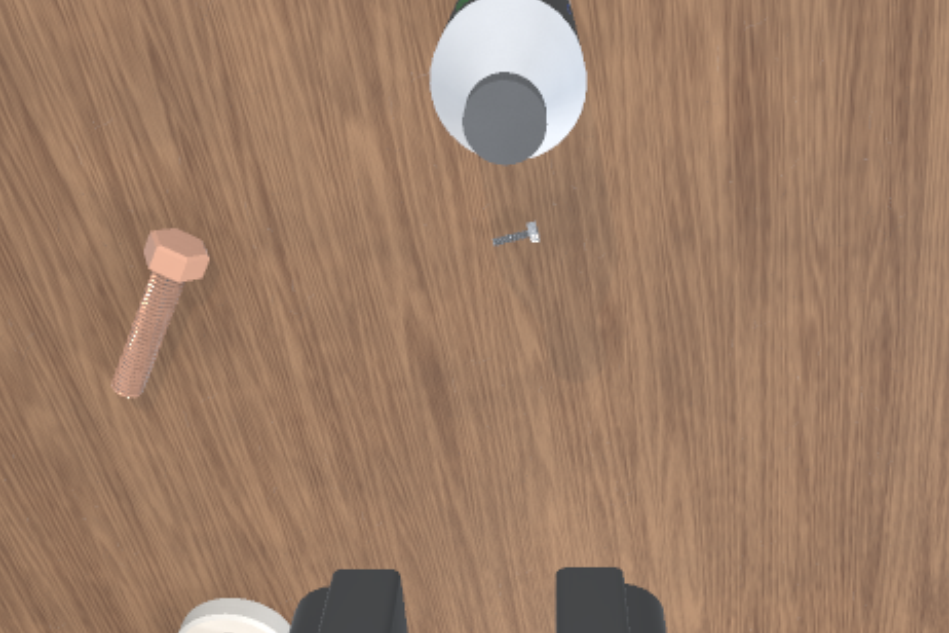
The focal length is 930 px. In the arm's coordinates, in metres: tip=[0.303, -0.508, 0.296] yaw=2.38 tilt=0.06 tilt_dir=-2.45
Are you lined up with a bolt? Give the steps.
Bolt: at (520, 235)
Where the gripper would land: (512, 130)
Gap right in the image: about -0.001 m
Gap up in the image: about -0.115 m
Image right, in the arm's axes = (cos(yaw), sin(yaw)) = (cos(2.38), sin(2.38)) = (-0.724, 0.690)
Image up, in the arm's axes = (-sin(yaw), cos(yaw)) = (-0.690, -0.724)
Move = gap right * image right + gap up * image up = -0.001 * (-0.724, 0.690) + (-0.115) * (-0.690, -0.724) = (0.080, 0.083) m
Goal = tip + move = (0.303, -0.508) + (0.080, 0.083) = (0.383, -0.425) m
Length of the move = sqrt(0.080^2 + 0.083^2) = 0.115 m
Lined up (within 0.02 m)? 0.115 >= 0.02, so no
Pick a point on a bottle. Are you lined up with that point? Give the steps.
Bottle: at (510, 52)
Where the gripper would land: (512, 130)
Gap right in the image: about -0.001 m
Gap up in the image: about 0.021 m
Image right, in the arm's axes = (cos(yaw), sin(yaw)) = (cos(2.38), sin(2.38)) = (-0.724, 0.690)
Image up, in the arm's axes = (-sin(yaw), cos(yaw)) = (-0.690, -0.724)
Move = gap right * image right + gap up * image up = -0.001 * (-0.724, 0.690) + 0.021 * (-0.690, -0.724) = (-0.014, -0.016) m
Goal = tip + move = (0.303, -0.508) + (-0.014, -0.016) = (0.289, -0.524) m
Length of the move = sqrt((-0.014)^2 + (-0.016)^2) = 0.021 m
Lined up (within 0.02 m)? 0.021 >= 0.02, so no
